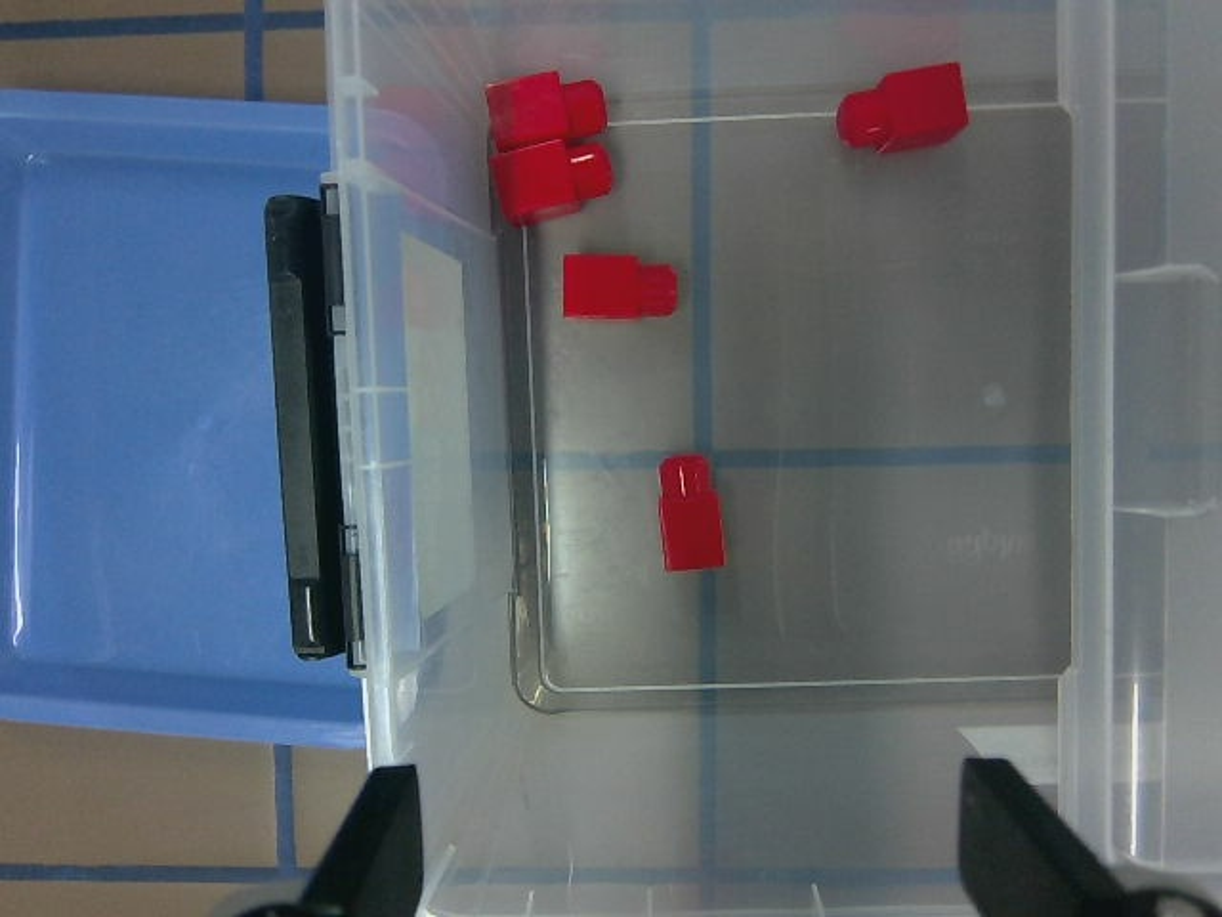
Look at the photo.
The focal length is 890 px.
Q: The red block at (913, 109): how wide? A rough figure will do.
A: 37 mm
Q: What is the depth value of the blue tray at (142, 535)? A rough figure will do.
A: 489 mm
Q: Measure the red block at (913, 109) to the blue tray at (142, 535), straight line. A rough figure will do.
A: 461 mm
